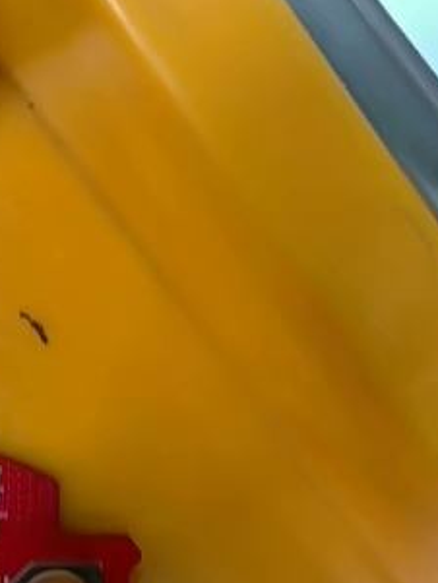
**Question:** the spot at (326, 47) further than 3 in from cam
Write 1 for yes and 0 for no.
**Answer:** 1

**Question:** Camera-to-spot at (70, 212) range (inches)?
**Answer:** around 5.6 in

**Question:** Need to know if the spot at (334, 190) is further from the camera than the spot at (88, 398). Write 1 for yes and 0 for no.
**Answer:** 0

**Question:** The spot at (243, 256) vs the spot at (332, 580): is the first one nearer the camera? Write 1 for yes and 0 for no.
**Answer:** 1

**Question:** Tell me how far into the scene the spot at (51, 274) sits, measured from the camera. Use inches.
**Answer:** around 5.6 in

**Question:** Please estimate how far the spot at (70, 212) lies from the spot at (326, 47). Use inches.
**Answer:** around 2.3 in

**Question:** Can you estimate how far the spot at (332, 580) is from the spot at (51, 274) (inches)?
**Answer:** around 3.4 in

